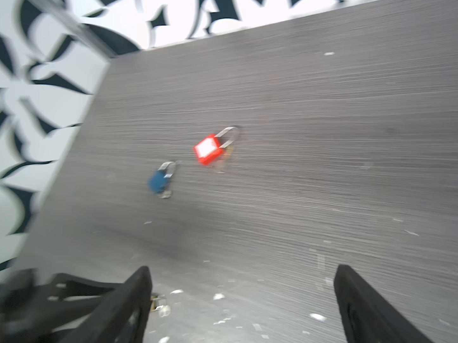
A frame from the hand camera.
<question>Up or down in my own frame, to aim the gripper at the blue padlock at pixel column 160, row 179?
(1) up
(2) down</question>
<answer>2</answer>
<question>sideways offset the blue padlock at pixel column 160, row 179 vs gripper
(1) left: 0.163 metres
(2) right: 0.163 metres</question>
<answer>1</answer>
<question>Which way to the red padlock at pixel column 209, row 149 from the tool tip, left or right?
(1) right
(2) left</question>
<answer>2</answer>
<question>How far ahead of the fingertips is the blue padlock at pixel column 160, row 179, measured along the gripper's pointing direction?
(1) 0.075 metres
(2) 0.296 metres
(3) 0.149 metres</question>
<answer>2</answer>
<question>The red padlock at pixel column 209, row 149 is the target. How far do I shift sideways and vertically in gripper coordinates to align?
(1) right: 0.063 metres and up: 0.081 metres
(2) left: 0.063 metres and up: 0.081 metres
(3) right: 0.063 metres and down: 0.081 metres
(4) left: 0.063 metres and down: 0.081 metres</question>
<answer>4</answer>
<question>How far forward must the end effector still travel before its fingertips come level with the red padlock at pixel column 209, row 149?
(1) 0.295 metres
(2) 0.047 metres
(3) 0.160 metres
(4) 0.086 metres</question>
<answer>1</answer>
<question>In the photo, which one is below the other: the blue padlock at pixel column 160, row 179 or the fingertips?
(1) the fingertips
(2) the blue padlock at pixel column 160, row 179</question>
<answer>1</answer>
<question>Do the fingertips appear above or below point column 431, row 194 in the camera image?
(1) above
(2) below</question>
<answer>2</answer>
